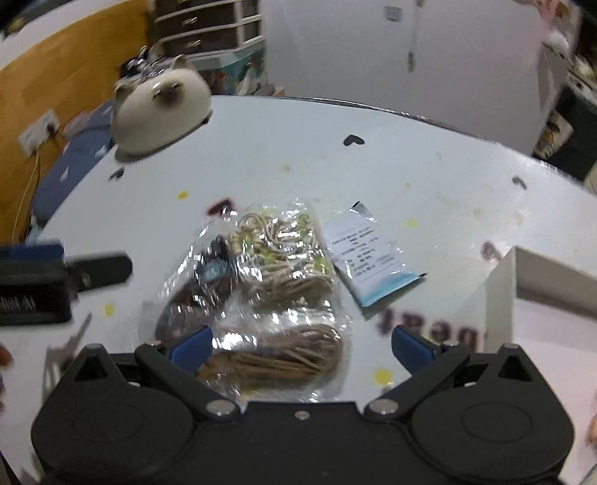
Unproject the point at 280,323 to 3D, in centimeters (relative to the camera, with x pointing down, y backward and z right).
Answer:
(4.7, -19.8, -1.7)

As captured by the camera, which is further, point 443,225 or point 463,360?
point 443,225

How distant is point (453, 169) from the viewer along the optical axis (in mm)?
315

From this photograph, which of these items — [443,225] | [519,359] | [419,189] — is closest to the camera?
[519,359]

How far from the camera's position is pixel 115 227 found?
11.10 inches

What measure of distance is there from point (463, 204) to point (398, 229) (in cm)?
9.8

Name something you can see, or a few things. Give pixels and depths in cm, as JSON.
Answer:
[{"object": "shallow box", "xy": [522, 276], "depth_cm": 20.0}]

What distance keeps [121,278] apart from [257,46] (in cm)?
101.6

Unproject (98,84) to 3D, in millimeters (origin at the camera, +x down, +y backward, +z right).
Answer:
(-672, -688, -791)

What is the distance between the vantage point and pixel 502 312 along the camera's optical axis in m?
0.17

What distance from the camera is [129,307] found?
0.734 feet

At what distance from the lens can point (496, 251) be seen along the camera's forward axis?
243mm

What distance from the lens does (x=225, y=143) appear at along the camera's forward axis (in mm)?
359

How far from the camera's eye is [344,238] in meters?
0.25

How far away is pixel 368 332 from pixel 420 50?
97.5cm

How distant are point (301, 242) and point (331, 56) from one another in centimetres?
95.6

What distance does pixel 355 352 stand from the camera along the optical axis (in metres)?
0.20

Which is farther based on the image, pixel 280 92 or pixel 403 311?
pixel 280 92
